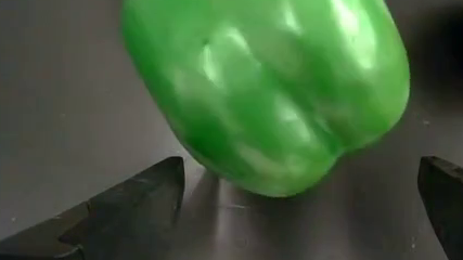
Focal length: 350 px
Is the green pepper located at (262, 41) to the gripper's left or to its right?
Left.
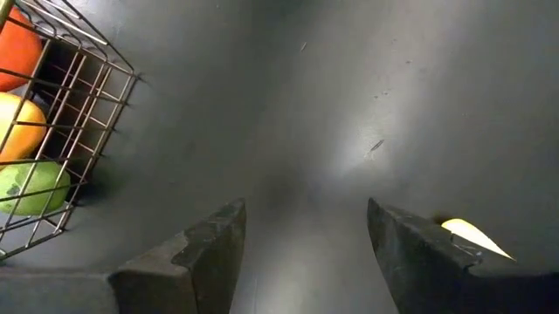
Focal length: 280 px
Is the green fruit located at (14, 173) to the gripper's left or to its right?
Left.
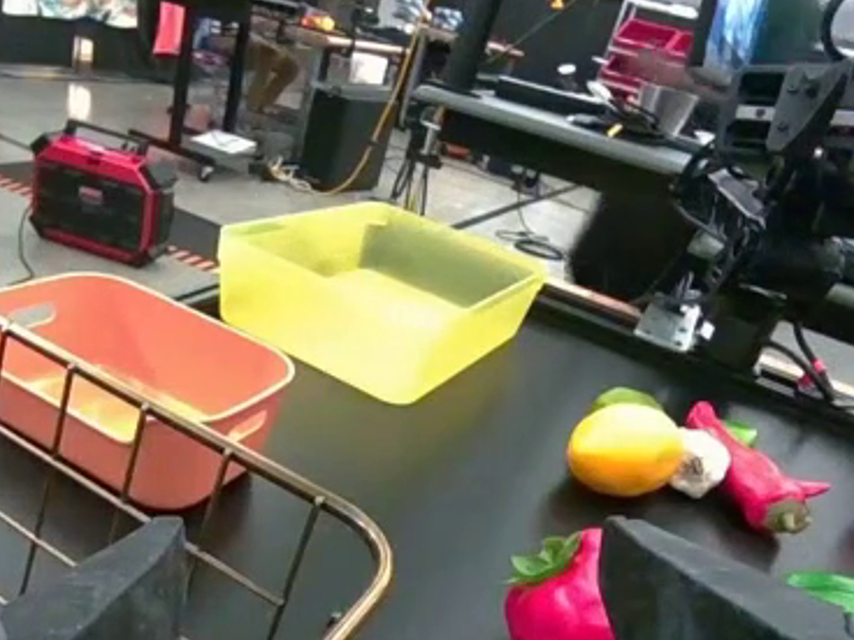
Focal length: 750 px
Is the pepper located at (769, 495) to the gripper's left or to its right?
Right.
